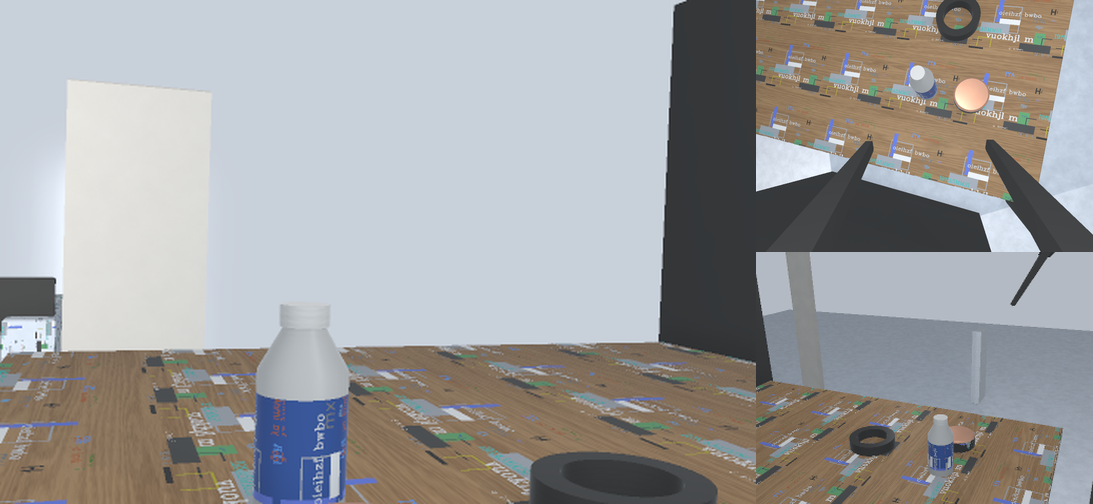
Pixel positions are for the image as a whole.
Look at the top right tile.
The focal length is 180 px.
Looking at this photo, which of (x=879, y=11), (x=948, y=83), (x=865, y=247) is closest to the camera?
(x=948, y=83)

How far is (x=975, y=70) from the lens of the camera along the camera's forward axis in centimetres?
46.9

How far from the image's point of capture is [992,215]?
1.044 meters

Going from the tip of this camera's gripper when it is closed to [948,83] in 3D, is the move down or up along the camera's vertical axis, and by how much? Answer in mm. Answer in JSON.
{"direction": "up", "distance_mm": 124}

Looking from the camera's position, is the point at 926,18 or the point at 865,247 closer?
the point at 926,18

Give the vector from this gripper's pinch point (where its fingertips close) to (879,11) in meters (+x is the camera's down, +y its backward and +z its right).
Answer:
(-0.347, -0.412, -0.135)

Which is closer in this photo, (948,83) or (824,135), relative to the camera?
(948,83)

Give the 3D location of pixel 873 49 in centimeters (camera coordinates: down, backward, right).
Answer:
(-22.0, -52.3, -14.7)

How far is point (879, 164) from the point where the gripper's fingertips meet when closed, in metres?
0.410

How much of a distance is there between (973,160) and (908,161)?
168mm

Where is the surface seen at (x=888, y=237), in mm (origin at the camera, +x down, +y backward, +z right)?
(400, -645, -131)

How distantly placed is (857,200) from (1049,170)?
1.044 m

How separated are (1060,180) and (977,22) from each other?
99.5 centimetres

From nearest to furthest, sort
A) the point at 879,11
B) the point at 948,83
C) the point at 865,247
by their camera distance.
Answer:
1. the point at 948,83
2. the point at 879,11
3. the point at 865,247

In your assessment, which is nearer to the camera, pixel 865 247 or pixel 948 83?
pixel 948 83

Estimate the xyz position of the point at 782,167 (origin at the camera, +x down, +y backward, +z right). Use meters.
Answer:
(0.302, -1.304, -1.021)

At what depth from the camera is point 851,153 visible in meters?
0.512

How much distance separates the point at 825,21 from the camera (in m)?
0.558

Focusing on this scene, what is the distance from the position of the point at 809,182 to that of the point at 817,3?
84.9cm

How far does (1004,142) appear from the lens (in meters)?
0.445

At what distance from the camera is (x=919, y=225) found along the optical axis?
30.30 inches

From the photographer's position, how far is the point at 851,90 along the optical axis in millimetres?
526

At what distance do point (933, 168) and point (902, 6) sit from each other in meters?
0.464

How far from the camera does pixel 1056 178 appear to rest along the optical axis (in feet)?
3.285

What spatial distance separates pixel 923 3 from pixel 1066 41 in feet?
3.257

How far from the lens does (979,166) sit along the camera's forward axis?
0.451 meters
